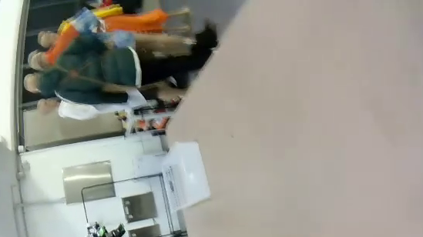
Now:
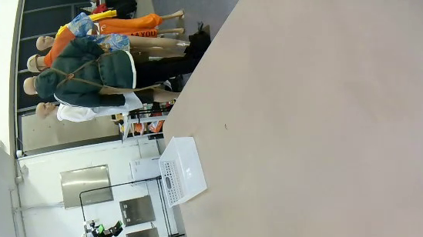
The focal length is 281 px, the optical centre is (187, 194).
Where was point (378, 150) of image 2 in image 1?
[395, 175]
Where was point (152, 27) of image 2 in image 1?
[159, 24]
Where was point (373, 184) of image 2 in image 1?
[387, 209]
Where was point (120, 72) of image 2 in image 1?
[124, 69]
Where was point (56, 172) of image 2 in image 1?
[58, 167]
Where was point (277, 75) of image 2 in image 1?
[288, 85]
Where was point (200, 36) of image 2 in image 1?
[207, 34]
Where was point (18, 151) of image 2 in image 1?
[20, 147]
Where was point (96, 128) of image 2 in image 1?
[99, 124]
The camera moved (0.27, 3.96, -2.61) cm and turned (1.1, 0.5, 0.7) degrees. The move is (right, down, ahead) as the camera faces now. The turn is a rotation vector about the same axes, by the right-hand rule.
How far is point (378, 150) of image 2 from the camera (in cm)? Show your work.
Same point in image 1: (395, 175)
Lens distortion: too large to triangulate
Depth ~ 33.3 cm
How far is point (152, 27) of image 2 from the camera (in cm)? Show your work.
Same point in image 1: (159, 24)
Lens distortion: too large to triangulate
Depth ~ 258.7 cm
